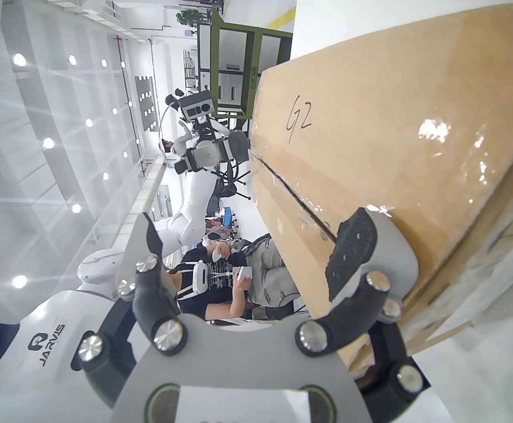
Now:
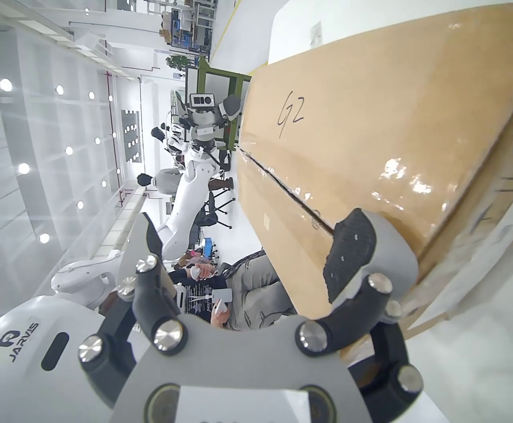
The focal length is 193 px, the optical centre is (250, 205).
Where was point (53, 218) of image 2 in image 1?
[82, 189]
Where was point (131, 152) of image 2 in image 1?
[148, 121]
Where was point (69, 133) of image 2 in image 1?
[87, 105]
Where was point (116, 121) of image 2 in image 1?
[131, 88]
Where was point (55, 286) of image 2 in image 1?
[82, 276]
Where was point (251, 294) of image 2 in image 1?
[270, 273]
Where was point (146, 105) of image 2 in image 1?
[158, 69]
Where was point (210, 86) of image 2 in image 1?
[224, 43]
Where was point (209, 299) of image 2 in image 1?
[230, 276]
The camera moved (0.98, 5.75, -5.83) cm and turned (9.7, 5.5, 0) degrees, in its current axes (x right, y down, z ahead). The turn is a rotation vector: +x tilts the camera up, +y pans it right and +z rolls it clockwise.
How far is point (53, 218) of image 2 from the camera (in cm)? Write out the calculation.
Same point in image 1: (82, 189)
Lens distortion: too large to triangulate
Depth ~ 409.3 cm
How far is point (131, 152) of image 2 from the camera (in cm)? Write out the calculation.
Same point in image 1: (148, 121)
Lens distortion: small
Without the rotation = (148, 121) rotated by (-9.7, -5.5, 0) degrees = (130, 154)
Parallax in y = 154 - 152 = 2 px, too small to triangulate
Depth ~ 621.8 cm
